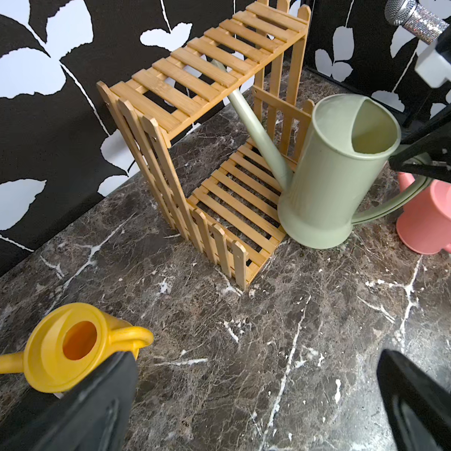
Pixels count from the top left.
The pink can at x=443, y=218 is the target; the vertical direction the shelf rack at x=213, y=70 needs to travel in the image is down.
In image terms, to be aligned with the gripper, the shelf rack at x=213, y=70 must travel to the right.
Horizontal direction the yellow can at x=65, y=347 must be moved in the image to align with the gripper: right.
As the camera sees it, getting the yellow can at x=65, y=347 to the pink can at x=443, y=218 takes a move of 54.3 cm to the right, 14.7 cm up and 10.9 cm forward.
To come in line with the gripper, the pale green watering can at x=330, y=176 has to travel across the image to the left.
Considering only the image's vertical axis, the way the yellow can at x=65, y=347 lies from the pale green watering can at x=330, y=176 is down.
